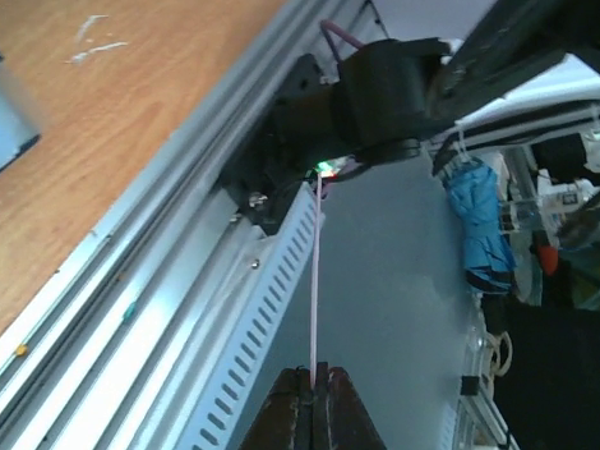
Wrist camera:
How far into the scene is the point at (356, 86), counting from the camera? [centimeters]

Estimated at 36.2 cm.

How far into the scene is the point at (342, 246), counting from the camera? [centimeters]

Estimated at 50.8 cm.

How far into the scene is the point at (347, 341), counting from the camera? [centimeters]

Estimated at 49.1 cm.

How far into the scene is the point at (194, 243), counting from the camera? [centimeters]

Estimated at 35.2 cm.

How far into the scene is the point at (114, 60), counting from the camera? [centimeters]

Estimated at 31.9 cm.

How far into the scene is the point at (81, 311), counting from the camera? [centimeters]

Estimated at 28.2 cm.

